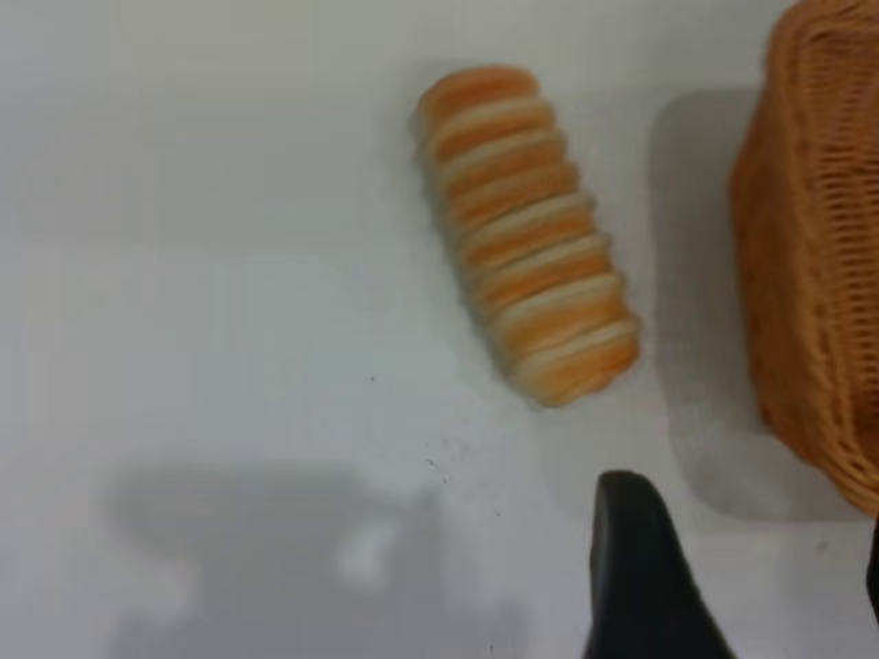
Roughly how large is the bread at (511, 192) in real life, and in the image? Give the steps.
Real size ≈ 12.6 cm
Edge pixels: (467, 70), (585, 393)
Apparent size = √((585 − 467)² + (393 − 70)²) = 344 px
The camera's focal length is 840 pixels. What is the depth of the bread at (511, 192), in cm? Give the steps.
Distance from the camera = focal length × real size / apparent size = 840 × 12.6 / 344 = 30.8 cm
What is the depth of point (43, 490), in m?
0.276
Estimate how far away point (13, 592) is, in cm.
26.5
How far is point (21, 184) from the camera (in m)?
0.302
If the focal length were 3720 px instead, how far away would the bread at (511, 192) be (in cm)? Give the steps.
Distance from the camera = focal length × real size / apparent size = 3720 × 12.6 / 344 = 136.3 cm
